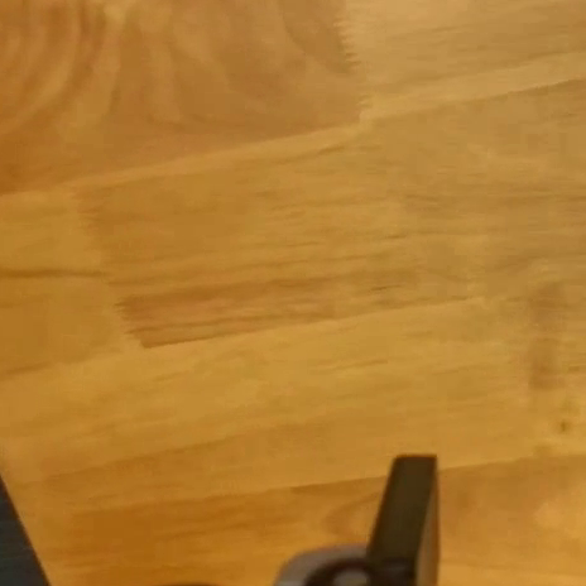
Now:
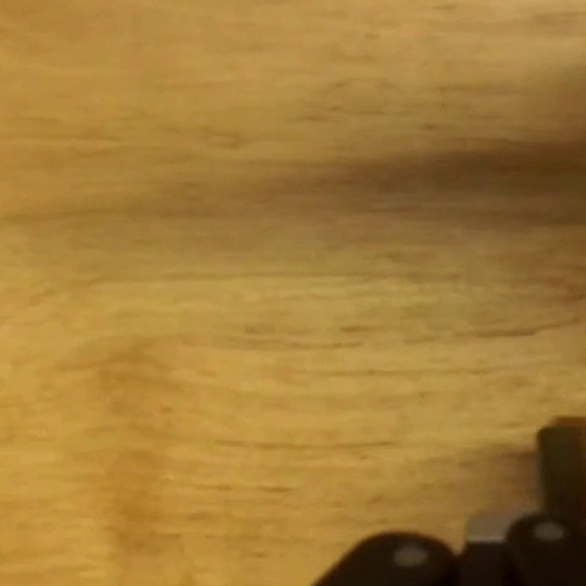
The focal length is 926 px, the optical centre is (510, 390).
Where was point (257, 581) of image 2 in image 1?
out of view
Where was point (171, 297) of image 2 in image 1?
[569, 263]
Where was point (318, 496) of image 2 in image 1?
out of view
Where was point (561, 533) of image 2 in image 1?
on the gripper
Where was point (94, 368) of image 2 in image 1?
[526, 299]
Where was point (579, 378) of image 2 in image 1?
out of view
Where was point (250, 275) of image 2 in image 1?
out of view
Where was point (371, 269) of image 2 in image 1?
out of view
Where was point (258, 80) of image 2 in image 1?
out of view
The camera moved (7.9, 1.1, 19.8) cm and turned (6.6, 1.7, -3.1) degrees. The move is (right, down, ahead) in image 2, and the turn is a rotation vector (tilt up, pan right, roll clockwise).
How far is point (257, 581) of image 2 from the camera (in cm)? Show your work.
Same point in image 1: out of view, so can't triangulate
Depth by eye ≈ 19.3 cm
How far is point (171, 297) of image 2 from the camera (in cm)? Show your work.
Same point in image 1: (569, 263)
Lens distortion: small
Without the rotation = (569, 263) rotated by (-6.6, -1.7, 3.1) degrees = (545, 373)
Shift in x = 545 - 171 = 374 px
Pixels from centre = 545 - 510 = 35 px
Depth = (focal length · move right - pixels from centre · move ahead) / shift = (926 · 7.9 - 35 · 19.8) / 374 = (7315.4 - 693) / 374 = 6622.4 / 374 = 17.7 cm
